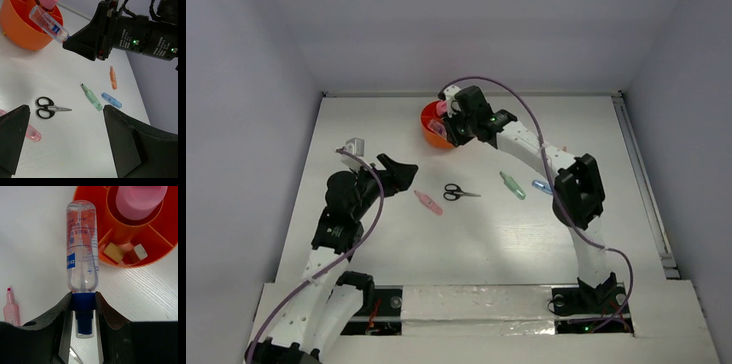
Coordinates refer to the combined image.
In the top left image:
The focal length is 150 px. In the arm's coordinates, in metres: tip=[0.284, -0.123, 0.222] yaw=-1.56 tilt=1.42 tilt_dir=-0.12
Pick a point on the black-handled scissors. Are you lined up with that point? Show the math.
Black-handled scissors: at (48, 108)
Going straight down, the gripper lands at: (4, 137)
Offset right in the image: about 0.096 m
Offset up in the image: about 0.085 m
Image right, in the arm's axes = (cos(yaw), sin(yaw)) = (cos(-1.56), sin(-1.56)) = (0.011, -1.000)
Image up, in the arm's axes = (-sin(yaw), cos(yaw)) = (1.000, 0.011)
Move = offset right * image right + offset up * image up = 0.096 * (0.011, -1.000) + 0.085 * (1.000, 0.011) = (0.086, -0.095) m
New position = tip + move = (0.284, -0.123) + (0.086, -0.095) = (0.370, -0.218) m
Length of the move = sqrt(0.086^2 + (-0.095)^2) = 0.128 m
Lined up (within 0.02 m)? 0.128 >= 0.02, so no
